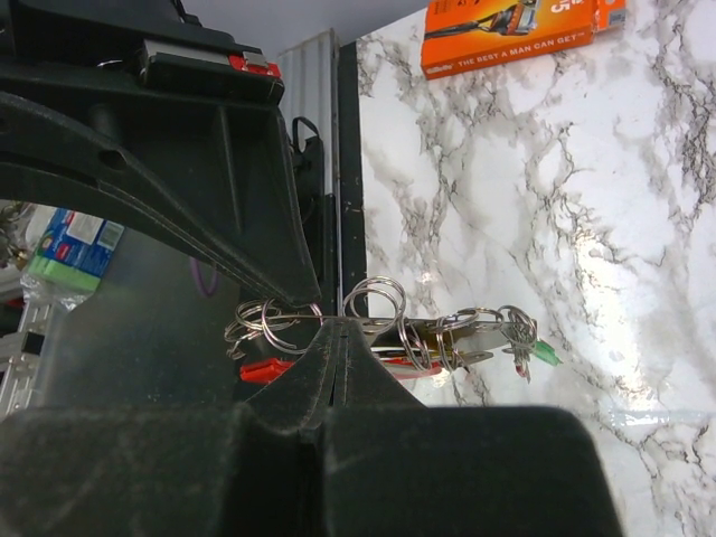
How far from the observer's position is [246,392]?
46.5 centimetres

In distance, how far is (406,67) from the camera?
53.9cm

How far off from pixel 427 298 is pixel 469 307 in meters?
0.041

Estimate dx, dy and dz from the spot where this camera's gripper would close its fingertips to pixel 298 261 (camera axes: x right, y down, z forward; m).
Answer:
(-0.017, -0.023, 0.015)

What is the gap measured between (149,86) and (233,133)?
0.033m

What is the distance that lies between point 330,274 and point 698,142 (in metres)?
0.351

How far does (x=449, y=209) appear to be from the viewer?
1.446ft

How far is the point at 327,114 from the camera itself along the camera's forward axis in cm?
57.0

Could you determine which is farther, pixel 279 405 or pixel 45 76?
pixel 45 76

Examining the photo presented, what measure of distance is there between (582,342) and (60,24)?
0.365 m

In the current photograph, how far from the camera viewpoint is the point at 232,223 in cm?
15.7

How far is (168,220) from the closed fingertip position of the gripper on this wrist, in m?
0.072

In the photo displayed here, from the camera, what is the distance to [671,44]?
1.309 feet

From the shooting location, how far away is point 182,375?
0.515 m

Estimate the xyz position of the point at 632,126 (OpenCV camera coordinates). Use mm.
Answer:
(243, -129, 388)

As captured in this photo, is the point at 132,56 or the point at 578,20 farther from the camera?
the point at 578,20

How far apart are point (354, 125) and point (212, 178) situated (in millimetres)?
415

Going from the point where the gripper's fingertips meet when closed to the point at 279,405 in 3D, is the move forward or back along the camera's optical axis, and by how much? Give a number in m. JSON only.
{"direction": "back", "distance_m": 0.072}

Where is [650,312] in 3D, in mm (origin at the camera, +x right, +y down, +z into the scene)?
(220, 32, 331)

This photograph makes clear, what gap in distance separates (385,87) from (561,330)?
359 mm

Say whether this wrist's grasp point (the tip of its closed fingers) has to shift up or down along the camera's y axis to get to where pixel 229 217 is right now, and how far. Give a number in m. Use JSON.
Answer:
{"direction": "up", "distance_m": 0.039}

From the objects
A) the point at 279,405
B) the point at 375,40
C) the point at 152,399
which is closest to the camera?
the point at 279,405

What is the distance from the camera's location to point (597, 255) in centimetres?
36.3

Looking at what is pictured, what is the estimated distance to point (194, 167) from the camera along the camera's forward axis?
6.28 inches

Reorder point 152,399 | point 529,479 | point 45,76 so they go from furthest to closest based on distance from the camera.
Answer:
point 152,399 → point 45,76 → point 529,479

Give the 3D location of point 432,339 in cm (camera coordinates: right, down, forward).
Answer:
(3.0, 2.9, 18.5)

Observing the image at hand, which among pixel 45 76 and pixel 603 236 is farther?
pixel 603 236
